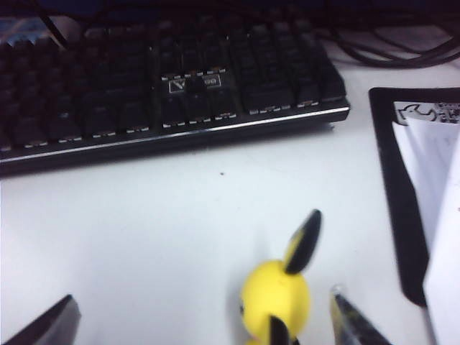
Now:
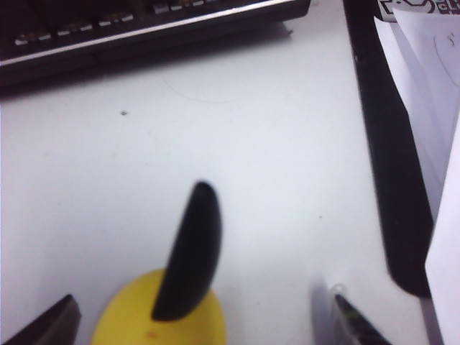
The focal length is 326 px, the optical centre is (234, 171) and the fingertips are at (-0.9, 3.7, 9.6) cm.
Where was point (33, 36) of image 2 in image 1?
[175, 122]
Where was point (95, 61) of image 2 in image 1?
[207, 140]
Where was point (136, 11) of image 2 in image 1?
[238, 112]
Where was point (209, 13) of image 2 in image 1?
[283, 116]
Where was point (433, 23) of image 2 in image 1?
[435, 128]
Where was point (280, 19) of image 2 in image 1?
[328, 121]
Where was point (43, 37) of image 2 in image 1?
[180, 124]
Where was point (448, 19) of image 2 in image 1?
[446, 126]
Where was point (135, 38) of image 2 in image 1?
[238, 128]
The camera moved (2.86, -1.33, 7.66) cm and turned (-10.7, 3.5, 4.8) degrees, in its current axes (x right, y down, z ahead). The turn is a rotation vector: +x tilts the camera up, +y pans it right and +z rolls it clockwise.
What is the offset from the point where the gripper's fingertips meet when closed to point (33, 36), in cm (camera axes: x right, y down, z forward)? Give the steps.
Match in image 1: (175, 122)
Lens distortion: small
Corrected for the turn = (175, 122) rotated by (10.7, -3.5, -4.8) degrees = (144, 62)
Shift in x = 144 − 33 = 111 px
Pixels from centre = 144 − 234 = -90 px
Depth = (focal length × move right − pixels from centre × move ahead) / shift = (326 × 2.86 − (-90) × 7.66) / 111 = (932.36 − (-689.4)) / 111 = 1621.76 / 111 = 14.6 cm
Right of the camera = (x − centre x) × depth / focal length = (33 − 234) × 14.6 / 326 = -9.0 cm
Down from the camera = (y − centre y) × depth / focal length = (36 − 171) × 14.6 / 326 = -6.0 cm
Offset = (right, down, depth) − fingertips = (-9.0, -6.0, 14.6) − (-0.9, 3.7, 9.6) = (-8.1, -9.7, 5.0) cm
Between the fingers? no
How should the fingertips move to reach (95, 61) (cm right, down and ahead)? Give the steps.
Match in image 1: (207, 140)
Lens distortion: small
Corrected for the turn = (207, 140) rotated by (10.7, -3.5, -4.8) degrees = (180, 80)
Shift in x = 180 − 95 = 85 px
Pixels from centre = 180 − 234 = -54 px
Depth = (focal length × move right − pixels from centre × move ahead) / shift = (326 × 2.86 − (-54) × 7.66) / 85 = (932.36 − (-413.64)) / 85 = 1346 / 85 = 15.8 cm
Right of the camera = (x − centre x) × depth / focal length = (95 − 234) × 15.8 / 326 = -6.7 cm
Down from the camera = (y − centre y) × depth / focal length = (61 − 171) × 15.8 / 326 = -5.3 cm
Offset = (right, down, depth) − fingertips = (-6.7, -5.3, 15.8) − (-0.9, 3.7, 9.6) = (-5.8, -9.0, 6.2) cm
Between the fingers? no
